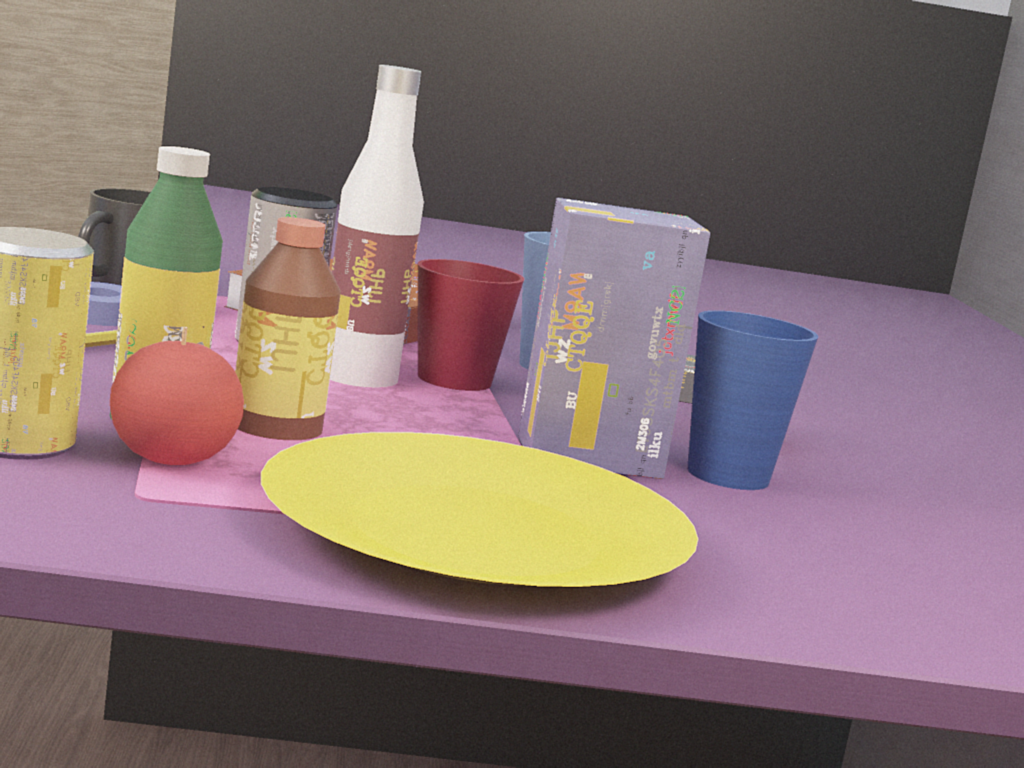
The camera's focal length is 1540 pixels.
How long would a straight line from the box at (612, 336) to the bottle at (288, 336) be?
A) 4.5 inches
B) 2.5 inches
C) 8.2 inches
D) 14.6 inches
C) 8.2 inches
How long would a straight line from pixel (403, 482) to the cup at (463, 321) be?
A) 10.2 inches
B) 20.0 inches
A) 10.2 inches
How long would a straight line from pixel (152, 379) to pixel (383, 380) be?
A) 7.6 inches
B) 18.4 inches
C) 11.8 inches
C) 11.8 inches
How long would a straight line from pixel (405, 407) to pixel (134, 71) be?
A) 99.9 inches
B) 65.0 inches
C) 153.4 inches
C) 153.4 inches
